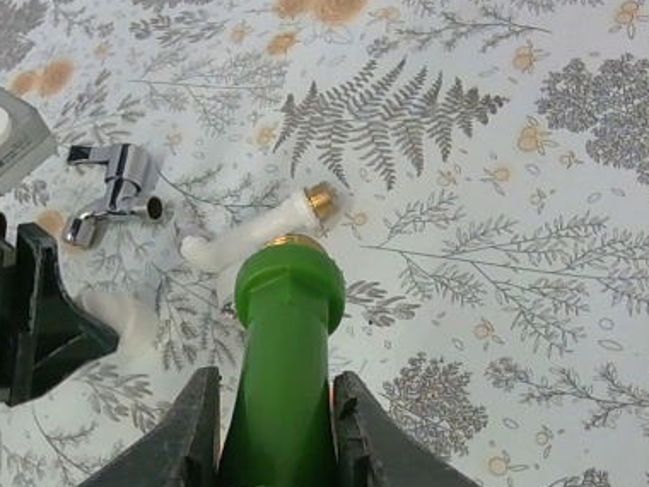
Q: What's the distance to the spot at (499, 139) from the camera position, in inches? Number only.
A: 16
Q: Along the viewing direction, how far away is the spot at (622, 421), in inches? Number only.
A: 13
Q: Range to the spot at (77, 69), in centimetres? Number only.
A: 61
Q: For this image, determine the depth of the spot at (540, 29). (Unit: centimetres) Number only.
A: 44
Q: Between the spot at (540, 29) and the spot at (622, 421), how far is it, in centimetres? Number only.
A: 25
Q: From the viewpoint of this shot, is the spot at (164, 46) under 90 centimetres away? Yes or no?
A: yes
